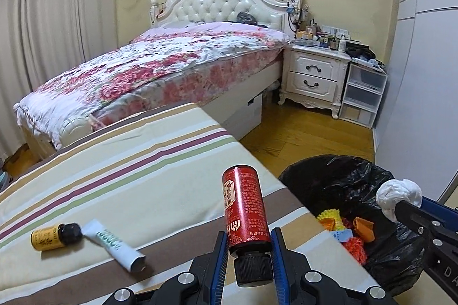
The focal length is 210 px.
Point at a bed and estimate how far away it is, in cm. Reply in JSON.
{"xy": [176, 69], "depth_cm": 66.0}
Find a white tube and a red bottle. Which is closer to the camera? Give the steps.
White tube: at (115, 245), depth ≈ 14.9 cm
Red bottle: at (245, 210), depth ≈ 11.4 cm
Compare the depths: 11.4 < 14.9
Closer: red bottle
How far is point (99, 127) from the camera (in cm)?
42.6
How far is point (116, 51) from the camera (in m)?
1.344
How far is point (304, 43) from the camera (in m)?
1.461
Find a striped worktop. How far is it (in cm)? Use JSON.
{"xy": [134, 177], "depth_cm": 22.7}
